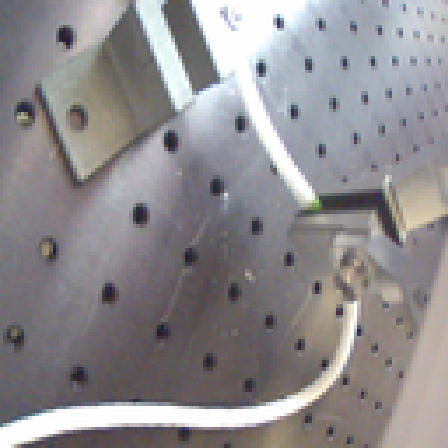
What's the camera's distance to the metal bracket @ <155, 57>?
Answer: roughly 4.0 inches
